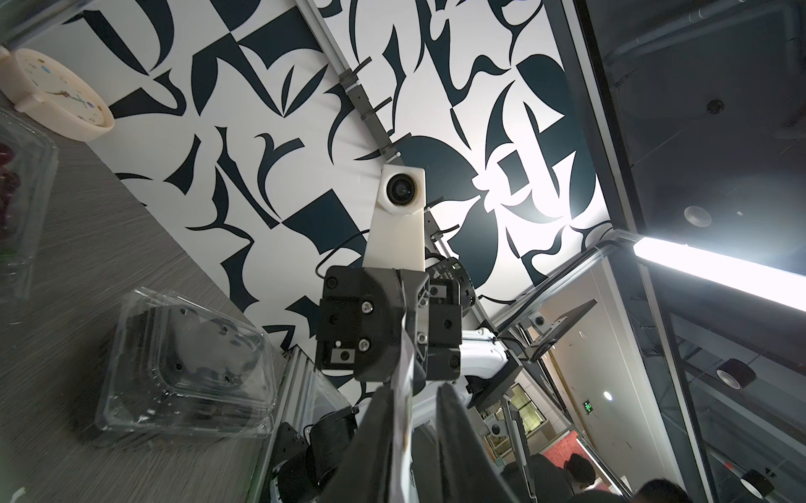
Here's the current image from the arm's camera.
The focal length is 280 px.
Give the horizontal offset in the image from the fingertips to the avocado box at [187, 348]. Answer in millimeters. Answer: left: 259 mm
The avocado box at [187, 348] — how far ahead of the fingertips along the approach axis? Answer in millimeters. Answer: 177 mm
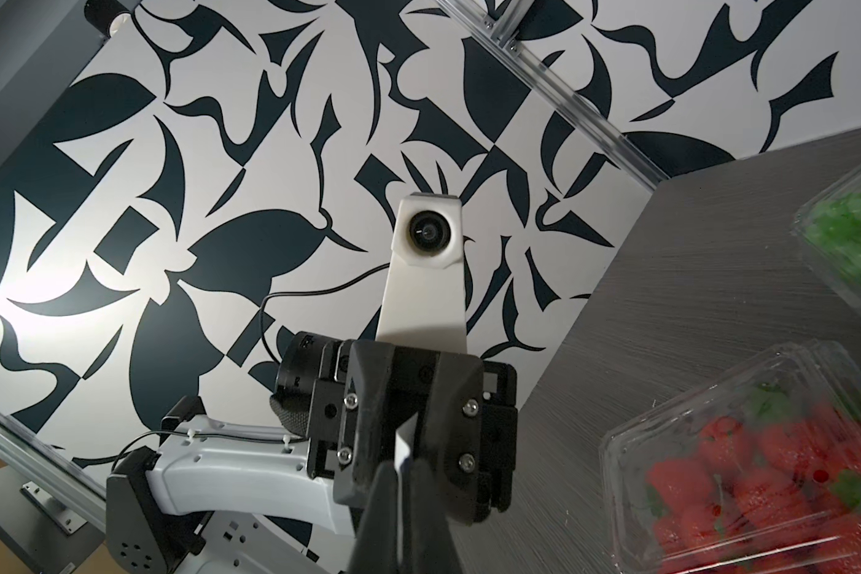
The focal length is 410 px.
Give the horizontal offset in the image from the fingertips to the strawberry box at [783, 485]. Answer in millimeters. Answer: right: 248 mm
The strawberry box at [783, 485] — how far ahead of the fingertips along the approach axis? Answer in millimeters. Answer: 117 mm
